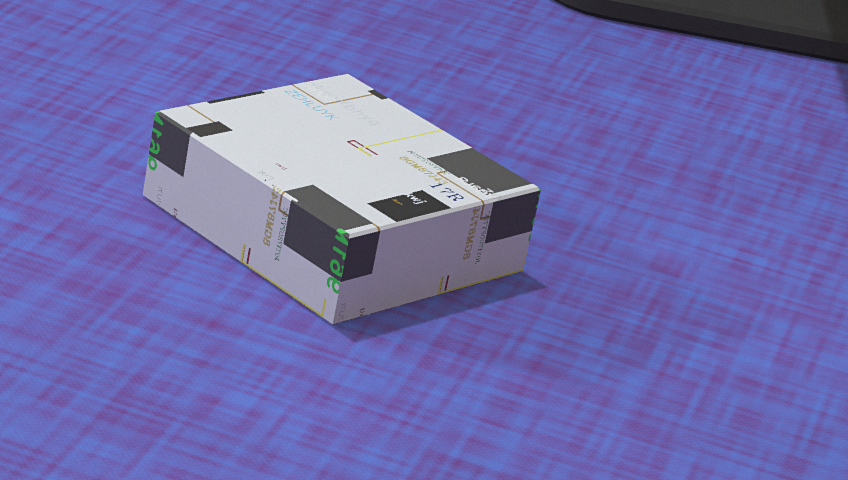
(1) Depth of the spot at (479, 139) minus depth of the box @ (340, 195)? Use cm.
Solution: 12.0 centimeters
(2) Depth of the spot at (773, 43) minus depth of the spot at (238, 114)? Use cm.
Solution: 20.0 centimeters
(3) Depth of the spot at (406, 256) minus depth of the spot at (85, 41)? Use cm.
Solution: -13.3 centimeters
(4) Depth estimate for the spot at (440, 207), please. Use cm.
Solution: 73.3 centimeters
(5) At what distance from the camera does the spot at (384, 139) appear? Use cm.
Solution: 76.7 centimeters
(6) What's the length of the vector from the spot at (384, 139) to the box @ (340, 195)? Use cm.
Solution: 4.3 centimeters
